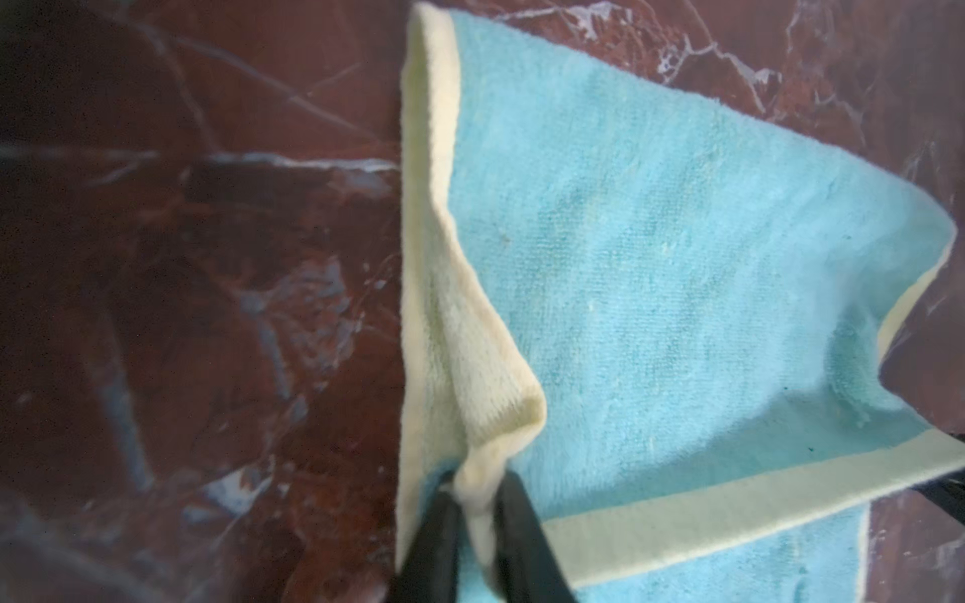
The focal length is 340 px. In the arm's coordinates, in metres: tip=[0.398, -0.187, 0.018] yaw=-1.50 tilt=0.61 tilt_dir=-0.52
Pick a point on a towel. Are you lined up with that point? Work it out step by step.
Towel: at (668, 273)
Spot straight below the gripper: (477, 496)
Offset right in the picture ≈ 0.068 m
Offset up in the picture ≈ 0.060 m
Picture right, in the arm's axes = (cos(yaw), sin(yaw)) = (cos(-1.50), sin(-1.50)) = (0.071, -0.997)
Picture up, in the arm's axes = (-sin(yaw), cos(yaw)) = (0.997, 0.071)
Move = offset right × picture right + offset up × picture up = 0.068 × (0.071, -0.997) + 0.060 × (0.997, 0.071) = (0.065, -0.064) m
Target = tip + move = (0.398, -0.187) + (0.065, -0.064) = (0.463, -0.251) m
Distance to move = √(0.065² + (-0.064)²) = 0.091 m
Lined up (within 0.02 m)? 0.091 ≥ 0.02, so no
